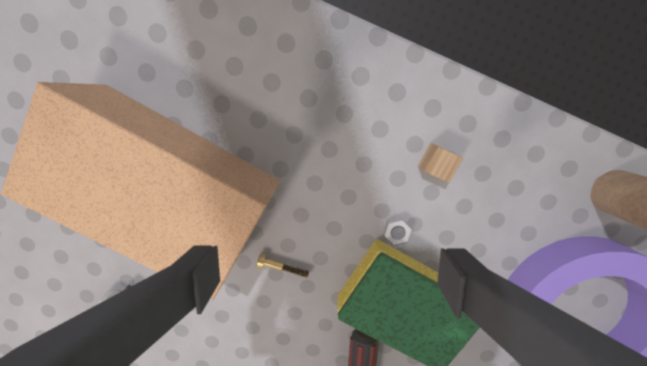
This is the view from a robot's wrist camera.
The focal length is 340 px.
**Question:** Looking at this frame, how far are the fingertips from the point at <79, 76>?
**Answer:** 20.3 cm

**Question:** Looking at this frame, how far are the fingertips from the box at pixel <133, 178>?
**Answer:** 11.4 cm

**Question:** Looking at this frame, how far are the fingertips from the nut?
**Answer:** 10.8 cm

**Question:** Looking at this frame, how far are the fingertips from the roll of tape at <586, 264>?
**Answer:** 18.2 cm

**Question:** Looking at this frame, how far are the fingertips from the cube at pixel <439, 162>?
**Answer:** 10.7 cm

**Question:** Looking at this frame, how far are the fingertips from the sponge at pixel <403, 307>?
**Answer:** 10.9 cm

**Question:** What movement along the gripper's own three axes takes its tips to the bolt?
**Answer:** left by 3.4 cm, down by 4.9 cm, forward by 8.9 cm

